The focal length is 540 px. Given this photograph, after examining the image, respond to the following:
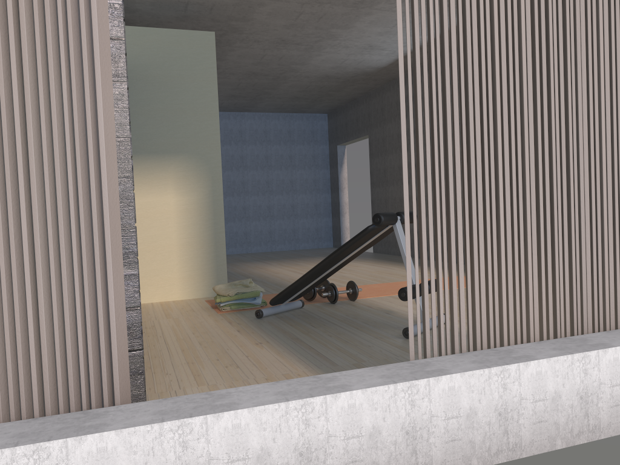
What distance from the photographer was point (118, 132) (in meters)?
1.98

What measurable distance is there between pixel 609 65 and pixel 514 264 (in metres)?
0.90

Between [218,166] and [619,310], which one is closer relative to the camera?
[619,310]

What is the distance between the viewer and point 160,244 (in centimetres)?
496

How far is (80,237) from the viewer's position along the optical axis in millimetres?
1501

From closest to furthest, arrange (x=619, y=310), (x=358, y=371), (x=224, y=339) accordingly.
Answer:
(x=358, y=371)
(x=619, y=310)
(x=224, y=339)

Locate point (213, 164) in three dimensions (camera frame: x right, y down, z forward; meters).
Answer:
(-0.92, -0.65, 5.11)

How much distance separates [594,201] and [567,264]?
275 mm

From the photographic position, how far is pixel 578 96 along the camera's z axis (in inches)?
80.7

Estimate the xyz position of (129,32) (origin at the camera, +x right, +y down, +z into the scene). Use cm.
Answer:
(-162, -180, 484)

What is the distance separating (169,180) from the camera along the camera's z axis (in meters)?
4.98

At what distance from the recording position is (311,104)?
10.0 metres

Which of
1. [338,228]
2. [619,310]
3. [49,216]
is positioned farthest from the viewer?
[338,228]

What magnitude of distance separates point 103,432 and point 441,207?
126 centimetres

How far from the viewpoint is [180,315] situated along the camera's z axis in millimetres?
4235

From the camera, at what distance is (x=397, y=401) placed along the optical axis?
1583 millimetres

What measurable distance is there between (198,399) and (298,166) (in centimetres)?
957

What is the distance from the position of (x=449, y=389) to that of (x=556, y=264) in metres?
0.73

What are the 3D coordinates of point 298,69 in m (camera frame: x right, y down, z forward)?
(-0.16, -2.28, 7.52)

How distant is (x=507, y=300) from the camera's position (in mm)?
2000

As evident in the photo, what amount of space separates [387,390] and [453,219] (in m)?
0.65

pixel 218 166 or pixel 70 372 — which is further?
pixel 218 166

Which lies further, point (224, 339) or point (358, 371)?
point (224, 339)
